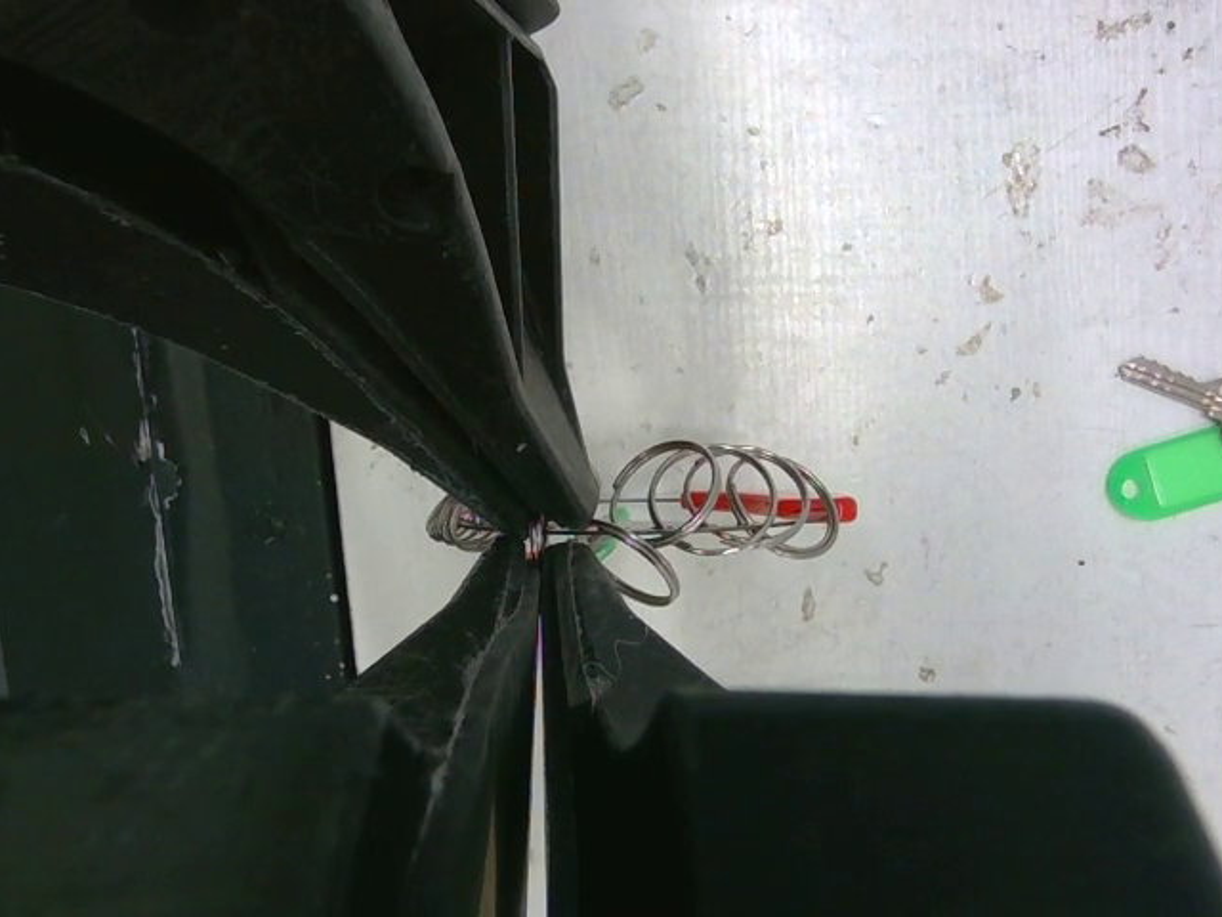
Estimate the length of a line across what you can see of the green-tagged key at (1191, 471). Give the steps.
Real size ~ 2.2 cm
Edges: (1180, 435), (1201, 505)
Size in the image = sqrt((1201 - 1180)**2 + (505 - 435)**2) = 73 px
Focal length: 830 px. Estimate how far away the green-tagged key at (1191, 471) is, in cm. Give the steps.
Depth = focal length * real size / size in the image = 830 * 2.2 / 73 = 25.0 cm
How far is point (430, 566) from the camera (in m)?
0.285
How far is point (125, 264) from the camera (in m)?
0.085
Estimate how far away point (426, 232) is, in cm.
9.0
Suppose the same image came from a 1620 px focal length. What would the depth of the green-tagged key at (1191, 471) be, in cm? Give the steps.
Depth = focal length * real size / size in the image = 1620 * 2.2 / 73 = 48.8 cm
